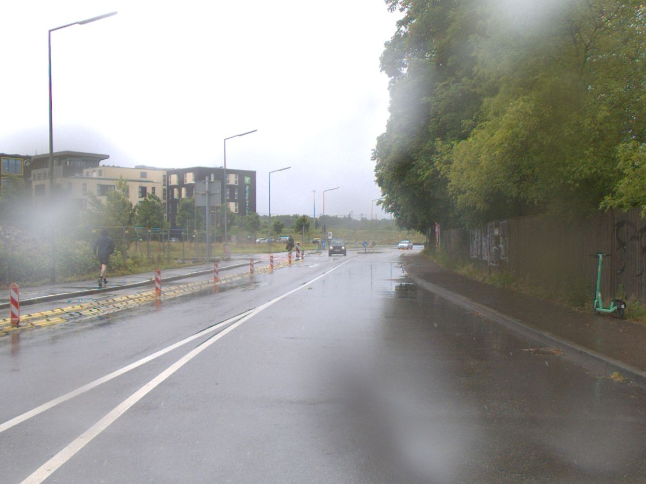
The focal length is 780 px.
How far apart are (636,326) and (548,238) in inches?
342

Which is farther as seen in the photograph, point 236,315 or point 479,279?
point 479,279

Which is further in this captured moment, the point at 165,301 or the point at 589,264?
the point at 165,301

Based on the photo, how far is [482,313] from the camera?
56.9 feet

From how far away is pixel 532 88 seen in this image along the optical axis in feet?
53.9

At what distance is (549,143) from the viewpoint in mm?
16103

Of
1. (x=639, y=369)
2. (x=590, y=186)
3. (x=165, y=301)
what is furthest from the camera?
(x=165, y=301)

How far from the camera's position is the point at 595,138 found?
1733 cm

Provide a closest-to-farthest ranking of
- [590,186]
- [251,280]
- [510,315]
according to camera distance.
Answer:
[510,315] < [590,186] < [251,280]

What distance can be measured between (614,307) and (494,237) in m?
13.5

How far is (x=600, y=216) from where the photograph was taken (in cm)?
1698

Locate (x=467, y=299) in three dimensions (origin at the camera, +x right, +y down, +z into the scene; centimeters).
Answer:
(364, 137, 1951)

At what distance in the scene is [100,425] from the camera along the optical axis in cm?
635

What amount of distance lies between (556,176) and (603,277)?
86.5 inches

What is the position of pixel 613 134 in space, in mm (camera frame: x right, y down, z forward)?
(5774, -2029, 15293)

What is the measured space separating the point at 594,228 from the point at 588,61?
3612mm

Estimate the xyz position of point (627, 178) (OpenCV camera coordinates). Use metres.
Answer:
(5.24, -1.05, 13.25)

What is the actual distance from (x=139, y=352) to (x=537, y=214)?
1495 centimetres

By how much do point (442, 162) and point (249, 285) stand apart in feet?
51.2

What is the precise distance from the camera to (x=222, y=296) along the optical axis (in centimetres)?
2912

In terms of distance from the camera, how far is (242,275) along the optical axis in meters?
33.1

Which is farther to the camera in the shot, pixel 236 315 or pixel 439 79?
pixel 439 79

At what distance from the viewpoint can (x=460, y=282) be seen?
1007 inches
